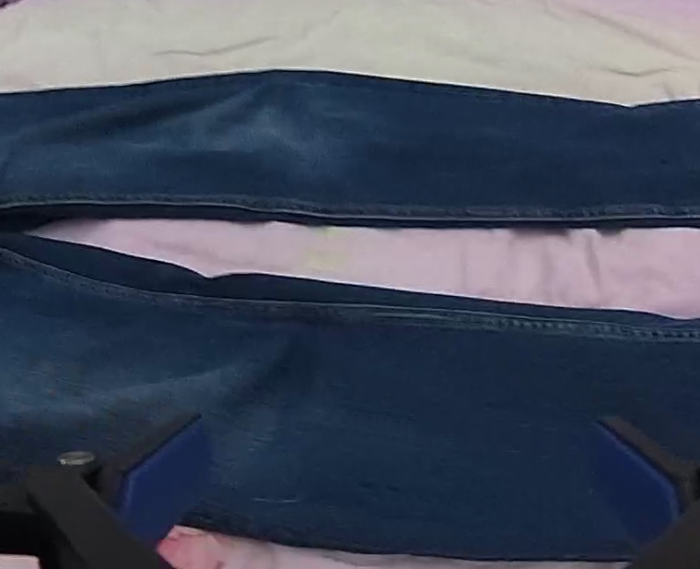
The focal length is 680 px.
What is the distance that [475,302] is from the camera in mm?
436

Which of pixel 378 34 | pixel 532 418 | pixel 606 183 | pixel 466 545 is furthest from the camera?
pixel 378 34

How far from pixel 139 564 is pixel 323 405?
33.5cm

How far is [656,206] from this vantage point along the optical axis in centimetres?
47.6

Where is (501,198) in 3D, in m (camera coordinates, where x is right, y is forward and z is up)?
(0.113, 0.507, 0.064)

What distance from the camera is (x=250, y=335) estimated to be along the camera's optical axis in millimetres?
440

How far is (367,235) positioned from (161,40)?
14.94 inches

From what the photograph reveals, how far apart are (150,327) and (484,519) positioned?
0.807 feet

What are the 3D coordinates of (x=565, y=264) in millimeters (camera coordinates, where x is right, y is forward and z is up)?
(149, 467, 14)

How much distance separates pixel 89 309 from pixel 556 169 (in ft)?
1.193

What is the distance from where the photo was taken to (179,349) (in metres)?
0.434

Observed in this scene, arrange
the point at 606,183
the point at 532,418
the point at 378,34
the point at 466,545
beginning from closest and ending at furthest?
1. the point at 466,545
2. the point at 532,418
3. the point at 606,183
4. the point at 378,34

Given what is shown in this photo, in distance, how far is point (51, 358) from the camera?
435 millimetres

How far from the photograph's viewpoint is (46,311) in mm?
464

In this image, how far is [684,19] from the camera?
65.5cm

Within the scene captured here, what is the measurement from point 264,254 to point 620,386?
0.258 meters

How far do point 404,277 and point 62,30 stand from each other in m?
0.563

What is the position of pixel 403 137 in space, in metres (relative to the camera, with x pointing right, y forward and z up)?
(0.044, 0.562, 0.120)

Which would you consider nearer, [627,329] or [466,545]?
[466,545]

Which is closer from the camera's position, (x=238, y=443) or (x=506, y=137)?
(x=238, y=443)

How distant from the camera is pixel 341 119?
0.576 metres

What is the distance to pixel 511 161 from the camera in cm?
53.4

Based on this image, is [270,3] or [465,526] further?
[270,3]
